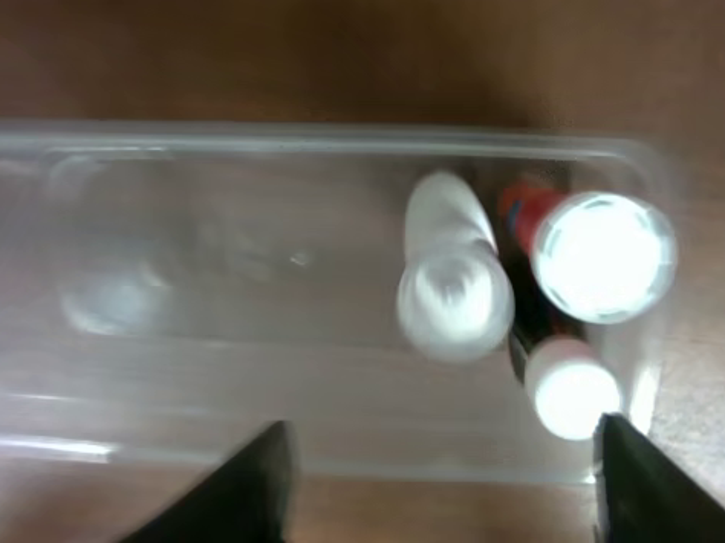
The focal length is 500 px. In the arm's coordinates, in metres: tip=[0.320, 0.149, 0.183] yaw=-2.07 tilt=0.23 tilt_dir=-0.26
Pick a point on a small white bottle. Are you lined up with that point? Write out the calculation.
Small white bottle: pixel (448, 274)
Where the gripper would land: (445, 258)
Gap right in the image ≈ 0.003 m
Gap up in the image ≈ 0.019 m, ignoring height (the point only appears below the landing spot because of the viewpoint)
Image right, in the arm's axes = (cos(yaw), sin(yaw)) = (cos(-2.07), sin(-2.07)) = (-0.479, -0.878)
Image up, in the arm's axes = (-sin(yaw), cos(yaw)) = (0.878, -0.479)
Move = gap right * image right + gap up * image up = 0.003 * (-0.479, -0.878) + 0.019 * (0.878, -0.479) = (0.015, -0.012) m
Target = tip + move = (0.320, 0.149) + (0.015, -0.012) = (0.335, 0.137) m
Distance to move = sqrt(0.015^2 + (-0.012)^2) = 0.019 m
Lined up (within 0.02 m)? 0.019 < 0.02, so yes
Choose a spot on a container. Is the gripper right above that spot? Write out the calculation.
Container: pixel (173, 259)
Where the gripper would land: (445, 258)
Gap right in the image ≈ -0.159 m
Gap up in the image ≈ -0.003 m
Image right, in the arm's axes = (cos(yaw), sin(yaw)) = (cos(-2.07), sin(-2.07)) = (-0.479, -0.878)
Image up, in the arm's axes = (-sin(yaw), cos(yaw)) = (0.878, -0.479)
Move = gap right * image right + gap up * image up = -0.159 * (-0.479, -0.878) + (-0.003) * (0.878, -0.479) = (0.074, 0.141) m
Target = tip + move = (0.320, 0.149) + (0.074, 0.141) = (0.394, 0.290) m
Distance to move = sqrt(0.074^2 + 0.141^2) = 0.159 m
Lined up (within 0.02 m)? 0.159 >= 0.02, so no
